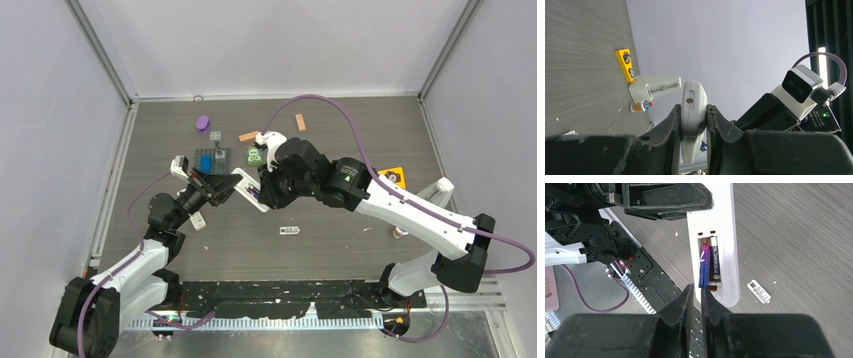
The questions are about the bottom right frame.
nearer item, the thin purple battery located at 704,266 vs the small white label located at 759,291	The thin purple battery
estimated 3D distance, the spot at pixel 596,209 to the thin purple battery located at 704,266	8in
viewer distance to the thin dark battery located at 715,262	6in
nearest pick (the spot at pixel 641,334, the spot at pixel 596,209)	The spot at pixel 641,334
